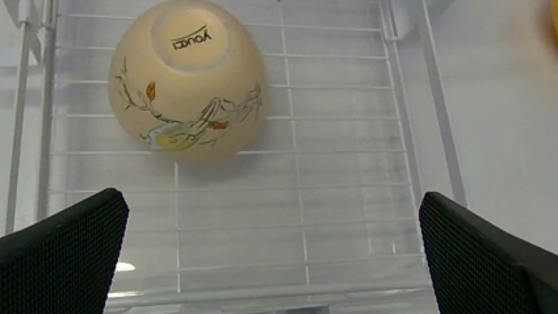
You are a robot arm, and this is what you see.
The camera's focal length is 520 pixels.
Operator: Is the tan bowl near column 188, row 78 positioned left of the gripper?
1) Yes
2) No
Robot: 1)
Operator: If the camera-carrying gripper advances 7.5 centimeters, do the fingertips travel past the point even with the tan bowl near column 188, row 78?
1) No
2) Yes
Robot: 1)
